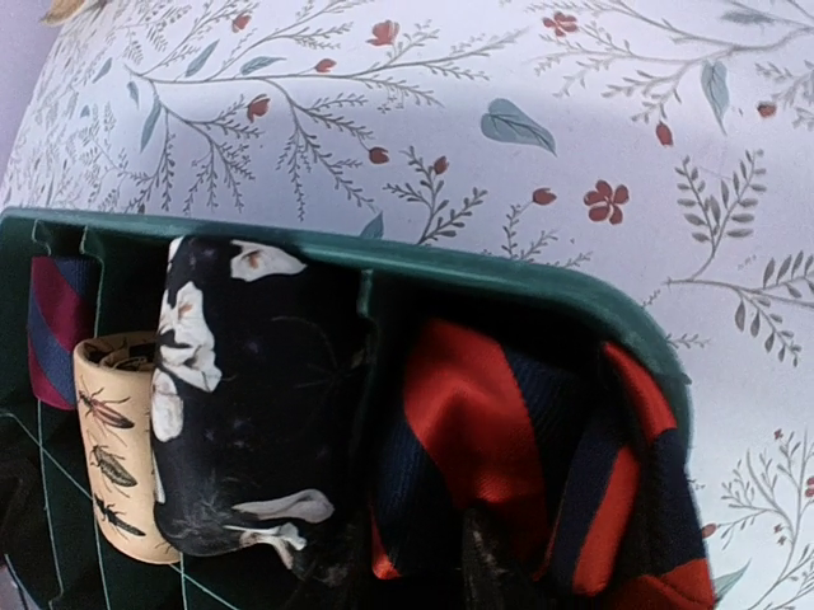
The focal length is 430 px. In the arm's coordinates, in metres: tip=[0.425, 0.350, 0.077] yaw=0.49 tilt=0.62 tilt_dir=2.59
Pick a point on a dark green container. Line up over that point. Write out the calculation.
Dark green container: pixel (386, 299)
Where the gripper would land: (415, 523)
Offset right in the picture ≈ -0.004 m
Offset up in the picture ≈ 0.053 m
Picture right, in the arm's axes = (cos(yaw), sin(yaw)) = (cos(0.49), sin(0.49)) = (0.882, 0.471)
Picture up, in the arm's axes = (-sin(yaw), cos(yaw)) = (-0.471, 0.882)
Move = offset right · picture right + offset up · picture up = -0.004 · (0.882, 0.471) + 0.053 · (-0.471, 0.882) = (-0.028, 0.045) m
New position = tip + move = (0.425, 0.350) + (-0.028, 0.045) = (0.397, 0.395) m
Length of the move = √((-0.028)² + 0.045²) = 0.053 m
Lined up already (within 0.02 m)? 0.053 ≥ 0.02, so no
